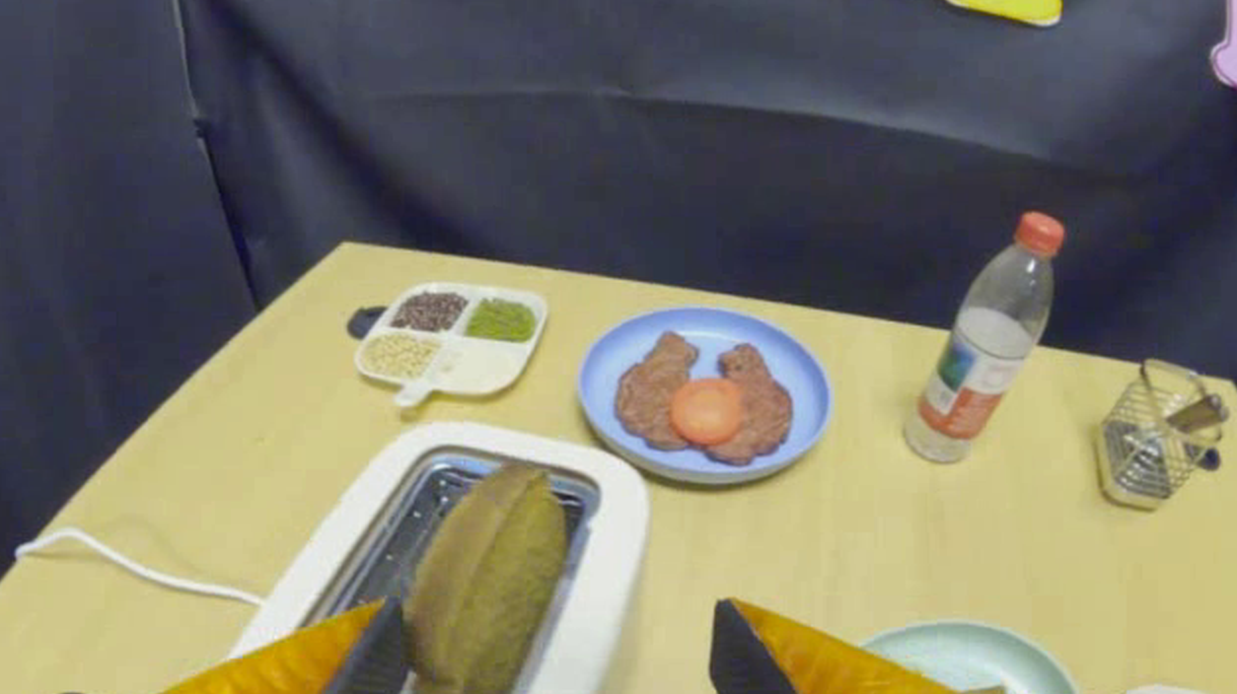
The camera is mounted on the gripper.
Can the hand, opened 3 inches, get around the white divided tray? Format: JSON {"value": false}
The orange round slice or the pale green plate seen at (973, 647), which one's closer? Format: JSON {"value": "pale green plate"}
Pick the nearer of the red cap and the white divided tray. Format: JSON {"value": "red cap"}
Which has the larger distance to the camera, the blue plate seen at (608, 375) or the pale wooden table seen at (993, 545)? Format: JSON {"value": "blue plate"}
Give an estimate of the distance between the pale wooden table and the orange round slice seen at (709, 411). Give it in inches. Roughly is fine. Format: JSON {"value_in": 10}
